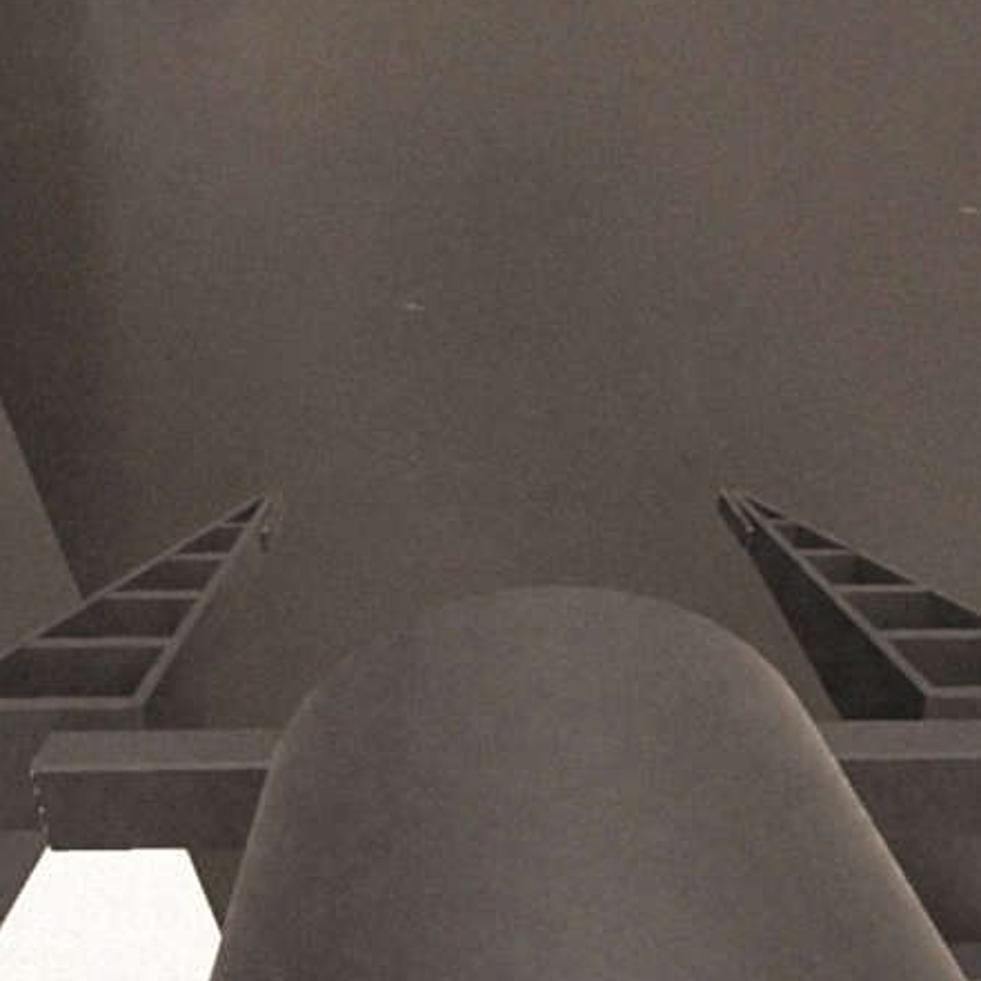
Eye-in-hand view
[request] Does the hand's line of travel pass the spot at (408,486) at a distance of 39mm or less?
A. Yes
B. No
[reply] B
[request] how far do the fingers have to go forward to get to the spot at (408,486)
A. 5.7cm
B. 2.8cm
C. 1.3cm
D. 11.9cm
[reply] D
